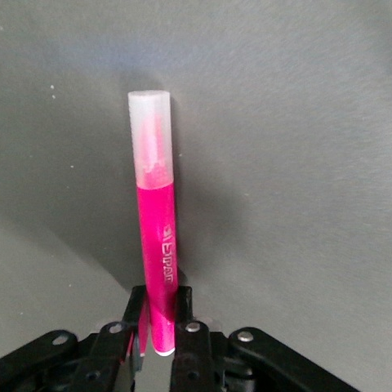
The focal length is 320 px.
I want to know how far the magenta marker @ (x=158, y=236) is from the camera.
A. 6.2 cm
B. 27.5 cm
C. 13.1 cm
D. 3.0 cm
C
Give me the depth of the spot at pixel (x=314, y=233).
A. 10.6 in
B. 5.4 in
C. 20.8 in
B
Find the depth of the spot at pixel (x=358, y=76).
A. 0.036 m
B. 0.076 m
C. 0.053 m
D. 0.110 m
D
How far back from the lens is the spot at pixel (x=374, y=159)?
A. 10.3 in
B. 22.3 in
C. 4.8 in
C
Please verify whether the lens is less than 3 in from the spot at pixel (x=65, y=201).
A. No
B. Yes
A
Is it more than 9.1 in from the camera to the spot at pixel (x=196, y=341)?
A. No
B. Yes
A
